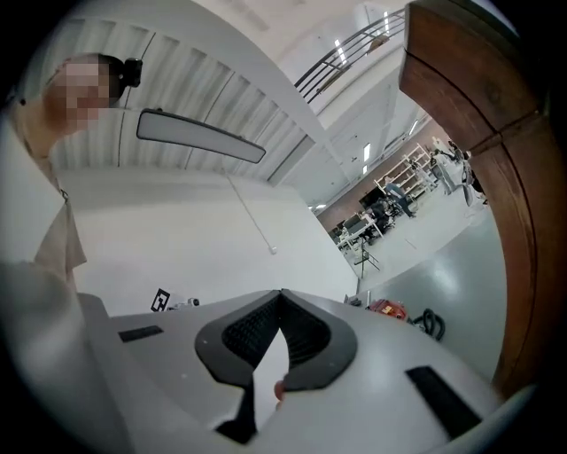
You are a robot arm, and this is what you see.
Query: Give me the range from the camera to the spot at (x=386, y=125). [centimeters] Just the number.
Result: 275.1
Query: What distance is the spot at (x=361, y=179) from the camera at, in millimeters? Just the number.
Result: 5266
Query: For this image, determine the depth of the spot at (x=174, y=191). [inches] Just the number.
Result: 40.8
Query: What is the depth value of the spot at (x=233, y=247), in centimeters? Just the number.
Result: 116.9
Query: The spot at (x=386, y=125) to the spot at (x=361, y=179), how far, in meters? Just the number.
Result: 2.705
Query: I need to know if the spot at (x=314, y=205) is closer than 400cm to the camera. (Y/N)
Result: N
